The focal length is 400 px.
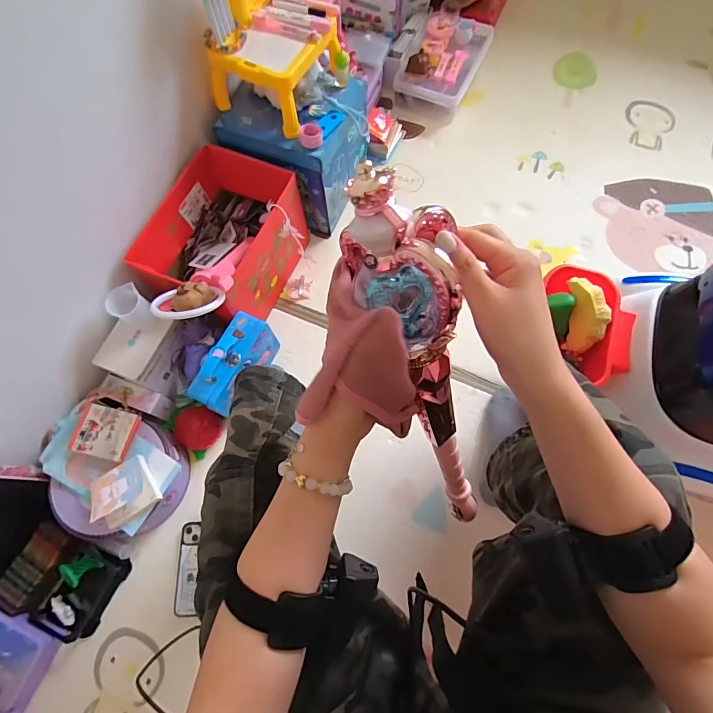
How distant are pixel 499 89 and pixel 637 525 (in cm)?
117.7

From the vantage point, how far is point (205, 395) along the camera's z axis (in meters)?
0.715

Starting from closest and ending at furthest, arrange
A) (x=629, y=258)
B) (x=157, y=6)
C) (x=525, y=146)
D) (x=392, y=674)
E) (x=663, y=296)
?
(x=392, y=674) < (x=663, y=296) < (x=157, y=6) < (x=629, y=258) < (x=525, y=146)

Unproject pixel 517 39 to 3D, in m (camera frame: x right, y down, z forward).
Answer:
(0.449, -0.884, 1.121)

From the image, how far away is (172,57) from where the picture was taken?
652 millimetres

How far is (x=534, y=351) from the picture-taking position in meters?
0.253

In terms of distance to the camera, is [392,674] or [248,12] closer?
[392,674]

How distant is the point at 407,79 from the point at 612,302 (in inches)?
32.09

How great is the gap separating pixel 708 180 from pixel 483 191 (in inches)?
21.73

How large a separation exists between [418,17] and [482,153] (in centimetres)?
40.7

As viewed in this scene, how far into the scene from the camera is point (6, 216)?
54.2 centimetres

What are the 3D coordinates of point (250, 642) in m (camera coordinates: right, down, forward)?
(-0.072, 0.194, 0.273)

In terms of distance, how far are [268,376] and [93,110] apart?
52.7 cm

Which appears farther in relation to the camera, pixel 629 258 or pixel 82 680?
pixel 629 258

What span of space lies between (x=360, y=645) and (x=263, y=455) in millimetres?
204

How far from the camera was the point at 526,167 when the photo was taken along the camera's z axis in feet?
3.207

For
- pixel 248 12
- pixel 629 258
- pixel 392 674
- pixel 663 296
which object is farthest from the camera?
pixel 629 258

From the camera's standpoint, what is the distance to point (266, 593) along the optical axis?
27.7cm

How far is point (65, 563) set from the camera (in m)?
0.717

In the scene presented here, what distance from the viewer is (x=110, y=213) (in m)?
0.682

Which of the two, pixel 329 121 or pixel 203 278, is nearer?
pixel 203 278

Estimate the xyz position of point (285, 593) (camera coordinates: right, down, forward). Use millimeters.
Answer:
(-50, 166, 281)

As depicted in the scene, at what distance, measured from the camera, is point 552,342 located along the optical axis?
251mm
